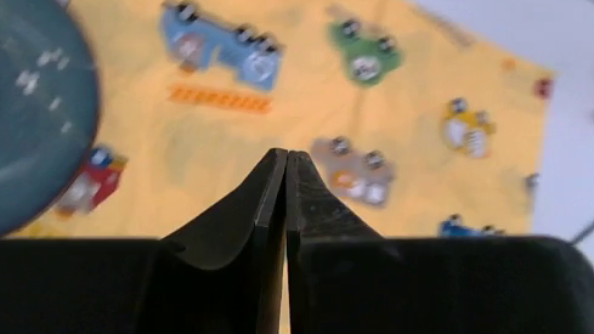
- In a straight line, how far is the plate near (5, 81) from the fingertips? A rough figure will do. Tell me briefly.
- 291 mm in a straight line.
